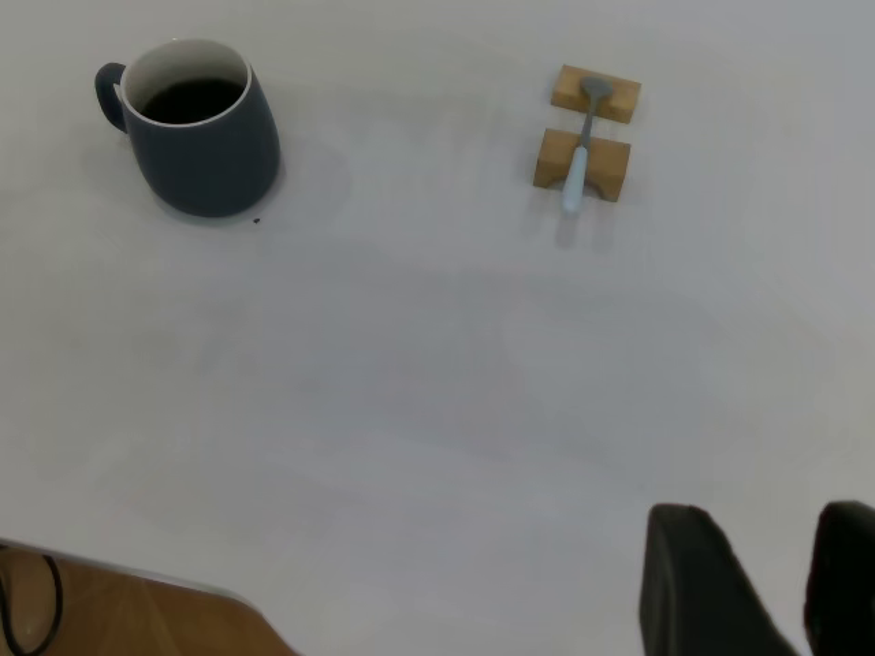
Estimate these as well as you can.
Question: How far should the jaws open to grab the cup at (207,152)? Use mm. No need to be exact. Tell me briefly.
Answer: roughly 87 mm

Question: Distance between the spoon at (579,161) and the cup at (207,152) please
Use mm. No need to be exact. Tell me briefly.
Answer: approx 237 mm

